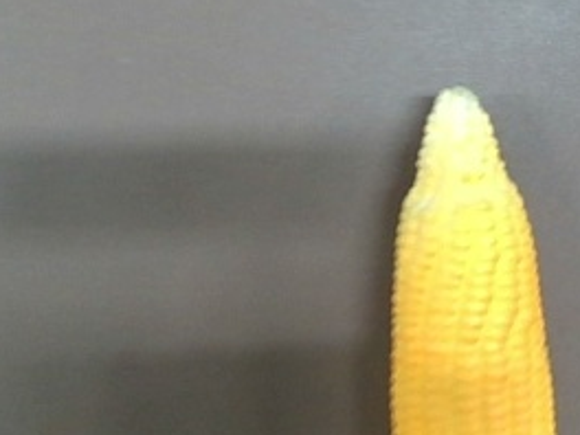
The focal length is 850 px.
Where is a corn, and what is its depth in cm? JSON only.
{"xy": [473, 381], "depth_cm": 23.2}
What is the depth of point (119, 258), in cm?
27.2
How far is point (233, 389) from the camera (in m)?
0.277
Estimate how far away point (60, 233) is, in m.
0.271
